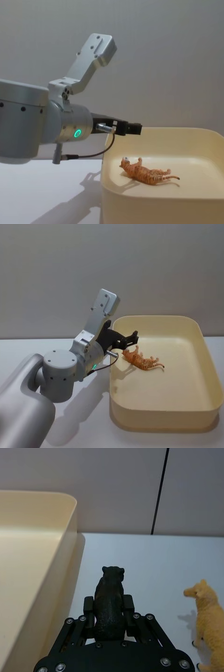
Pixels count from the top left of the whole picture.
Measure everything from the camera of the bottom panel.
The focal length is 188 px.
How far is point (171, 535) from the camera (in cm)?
40.2
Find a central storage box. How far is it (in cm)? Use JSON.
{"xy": [54, 586], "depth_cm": 21.4}
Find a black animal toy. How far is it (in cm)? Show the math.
Location: (111, 584)
Endpoints: (93, 603), (123, 603)
Apparent size = 123 - 93 = 30 px
Physical size ≈ 2.5 cm
Distance from the camera = focal length × physical size / apparent size = 188 × 2.5 / 30 = 15.7 cm
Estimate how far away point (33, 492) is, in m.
0.335
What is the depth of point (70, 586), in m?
0.275
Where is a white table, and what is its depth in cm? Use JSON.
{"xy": [161, 567], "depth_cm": 32.0}
